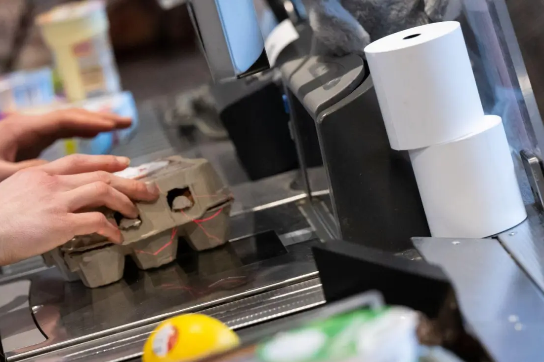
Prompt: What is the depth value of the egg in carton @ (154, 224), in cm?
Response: About 100.6cm.

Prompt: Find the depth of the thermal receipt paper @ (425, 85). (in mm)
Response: About 879mm.

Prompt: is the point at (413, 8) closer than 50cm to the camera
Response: No.

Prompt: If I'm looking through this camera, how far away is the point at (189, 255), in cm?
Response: About 104.8cm.

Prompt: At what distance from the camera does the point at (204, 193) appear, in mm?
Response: About 1011mm.

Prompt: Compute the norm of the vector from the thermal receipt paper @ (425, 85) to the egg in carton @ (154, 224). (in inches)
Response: About 10.0in.

